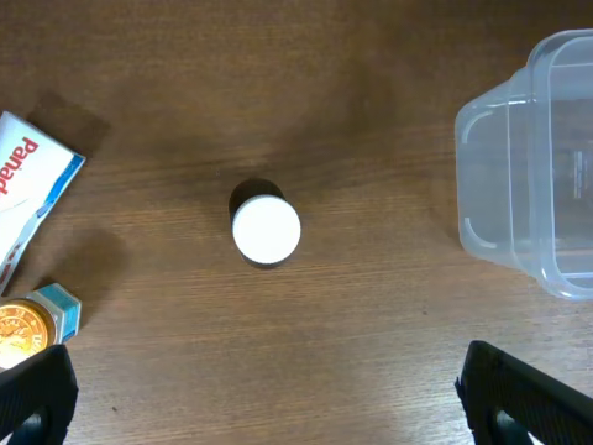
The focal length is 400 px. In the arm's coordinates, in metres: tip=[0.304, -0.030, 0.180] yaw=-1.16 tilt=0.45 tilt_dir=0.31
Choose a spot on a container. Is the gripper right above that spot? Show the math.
Container: pixel (533, 187)
Spot straight below the gripper: (258, 268)
Gap right in the picture: about 0.135 m
Gap up in the picture: about 0.052 m
Picture right, in the arm's axes = (cos(yaw), sin(yaw)) = (cos(-1.16), sin(-1.16)) = (0.399, -0.917)
Picture up, in the arm's axes = (-sin(yaw), cos(yaw)) = (0.917, 0.399)
Move = gap right * picture right + gap up * picture up = 0.135 * (0.399, -0.917) + 0.052 * (0.917, 0.399) = (0.102, -0.103) m
New position = tip + move = (0.304, -0.030) + (0.102, -0.103) = (0.406, -0.133) m
Length of the move = sqrt(0.102^2 + (-0.103)^2) = 0.145 m
Lined up (within 0.02 m)? 0.145 >= 0.02, so no
